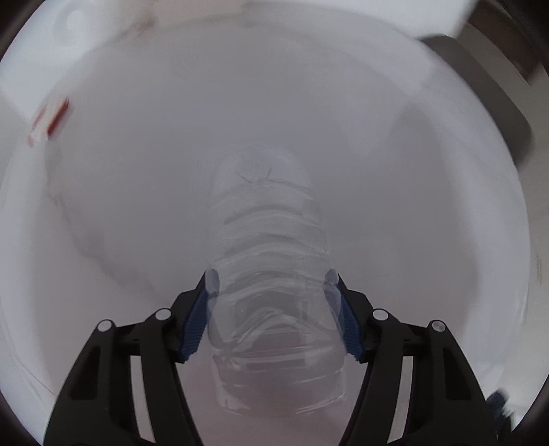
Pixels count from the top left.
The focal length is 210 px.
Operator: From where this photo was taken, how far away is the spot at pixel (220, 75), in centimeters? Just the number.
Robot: 20.5
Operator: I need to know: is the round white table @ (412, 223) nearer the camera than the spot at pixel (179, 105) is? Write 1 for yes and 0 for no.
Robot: 1
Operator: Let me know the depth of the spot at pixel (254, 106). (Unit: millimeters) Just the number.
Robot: 191
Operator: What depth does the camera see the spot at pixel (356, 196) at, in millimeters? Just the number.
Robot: 169
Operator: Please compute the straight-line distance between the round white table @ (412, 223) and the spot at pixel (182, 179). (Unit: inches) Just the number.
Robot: 8.3
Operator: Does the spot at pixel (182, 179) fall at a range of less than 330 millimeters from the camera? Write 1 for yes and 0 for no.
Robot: 1
